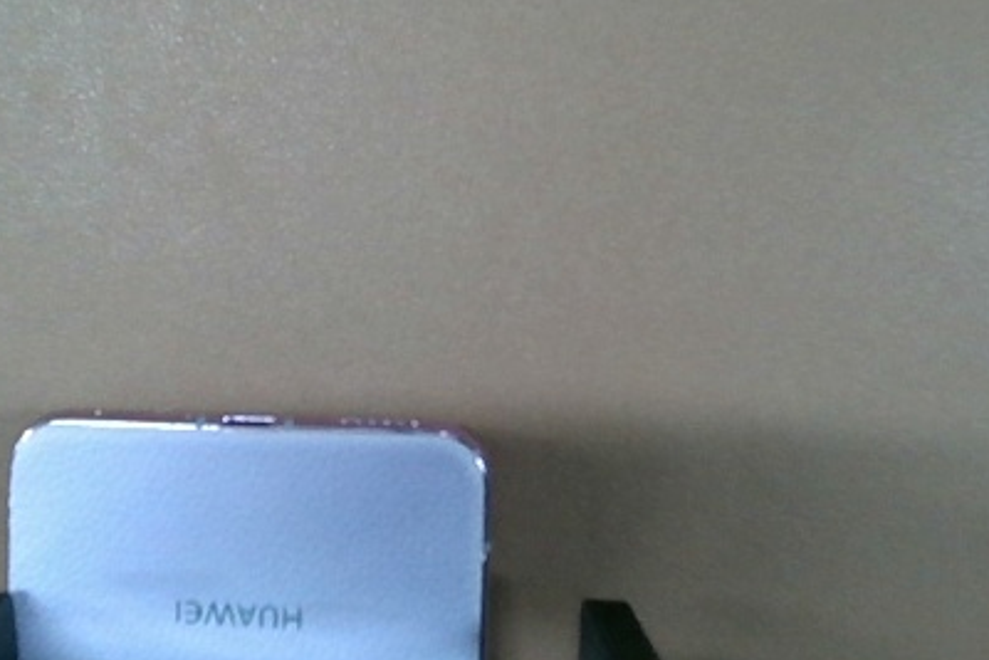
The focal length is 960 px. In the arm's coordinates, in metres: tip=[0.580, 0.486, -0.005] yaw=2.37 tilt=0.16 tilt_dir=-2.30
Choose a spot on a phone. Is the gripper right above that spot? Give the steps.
Phone: at (250, 592)
Where the gripper would land: (306, 623)
Offset right in the picture: about -0.007 m
Offset up in the picture: about 0.011 m
Picture right, in the arm's axes = (cos(yaw), sin(yaw)) = (cos(2.37), sin(2.37)) = (-0.717, 0.697)
Picture up, in the arm's axes = (-sin(yaw), cos(yaw)) = (-0.697, -0.717)
Move = offset right * picture right + offset up * picture up = -0.007 * (-0.717, 0.697) + 0.011 * (-0.697, -0.717) = (-0.003, -0.013) m
Goal = tip + move = (0.580, 0.486) + (-0.003, -0.013) = (0.577, 0.473) m
Length of the move = sqrt((-0.003)^2 + (-0.013)^2) = 0.013 m
Lined up (within 0.02 m)? 0.013 < 0.02, so yes
